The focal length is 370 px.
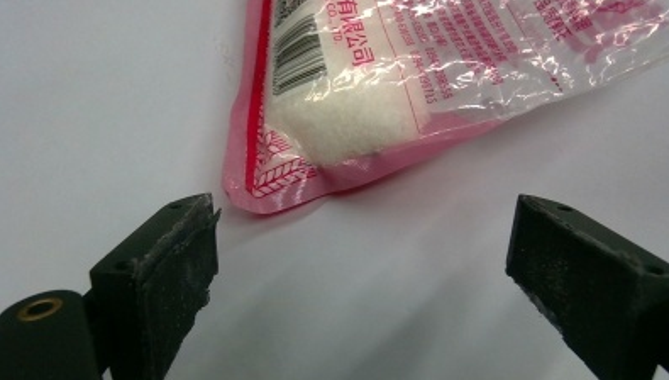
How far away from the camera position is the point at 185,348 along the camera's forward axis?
4.59 inches

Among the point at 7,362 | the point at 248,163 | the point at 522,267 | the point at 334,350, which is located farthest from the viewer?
the point at 248,163

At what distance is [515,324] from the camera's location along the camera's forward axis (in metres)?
0.126

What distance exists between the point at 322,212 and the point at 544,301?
0.273 ft

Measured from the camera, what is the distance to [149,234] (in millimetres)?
74

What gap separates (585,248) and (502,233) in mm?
76

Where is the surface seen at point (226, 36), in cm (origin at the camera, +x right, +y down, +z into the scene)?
(-5.8, -8.2, 19.6)

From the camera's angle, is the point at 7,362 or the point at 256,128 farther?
the point at 256,128

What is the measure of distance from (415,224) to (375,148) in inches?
1.42

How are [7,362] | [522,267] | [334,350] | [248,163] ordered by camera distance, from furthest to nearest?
1. [248,163]
2. [334,350]
3. [522,267]
4. [7,362]

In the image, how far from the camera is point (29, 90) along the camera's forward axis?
6.68 inches

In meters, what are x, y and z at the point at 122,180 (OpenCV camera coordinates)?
(-0.085, -0.004, 0.146)

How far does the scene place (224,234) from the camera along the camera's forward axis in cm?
13.8

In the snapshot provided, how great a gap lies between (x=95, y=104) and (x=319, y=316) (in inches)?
5.45

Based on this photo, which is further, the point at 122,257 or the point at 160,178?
the point at 160,178

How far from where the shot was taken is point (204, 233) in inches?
3.50

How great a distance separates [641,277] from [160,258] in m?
0.085

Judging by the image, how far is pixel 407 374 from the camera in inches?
4.57

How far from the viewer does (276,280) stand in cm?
13.0

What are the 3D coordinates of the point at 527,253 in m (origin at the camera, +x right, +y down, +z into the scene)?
(0.046, 0.015, 0.087)

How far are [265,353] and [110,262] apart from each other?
6.8 cm

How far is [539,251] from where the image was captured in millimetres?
84
